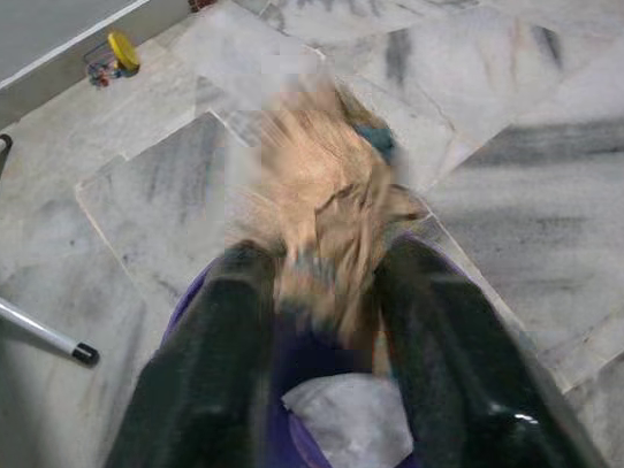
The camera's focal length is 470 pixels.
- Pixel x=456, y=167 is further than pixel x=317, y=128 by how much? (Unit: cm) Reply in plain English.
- By about 73.9 cm.
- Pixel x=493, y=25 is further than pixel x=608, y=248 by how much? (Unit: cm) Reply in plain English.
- By about 25.8 cm.
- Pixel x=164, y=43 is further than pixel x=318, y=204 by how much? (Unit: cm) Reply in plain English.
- By about 107.0 cm.
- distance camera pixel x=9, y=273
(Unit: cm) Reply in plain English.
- About 89.5 cm.
